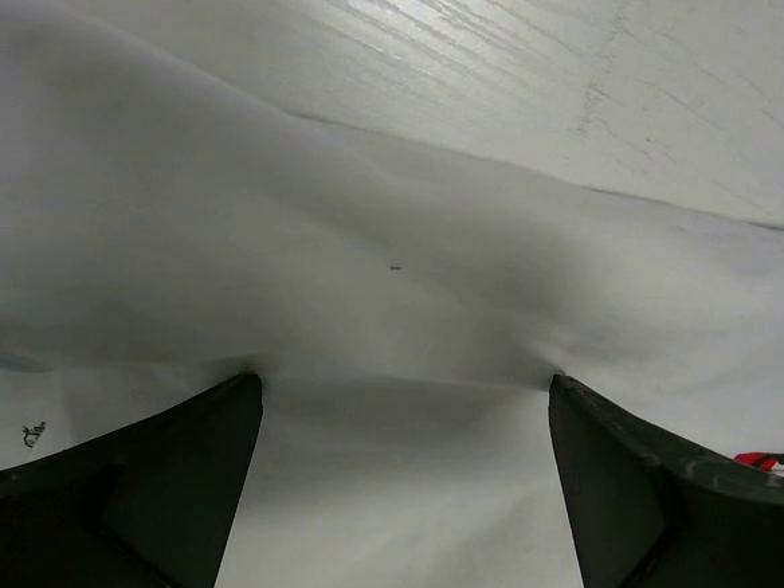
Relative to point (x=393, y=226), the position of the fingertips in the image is lower.
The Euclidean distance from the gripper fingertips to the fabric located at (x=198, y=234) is 66 mm.
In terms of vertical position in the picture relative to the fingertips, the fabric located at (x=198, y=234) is further up.
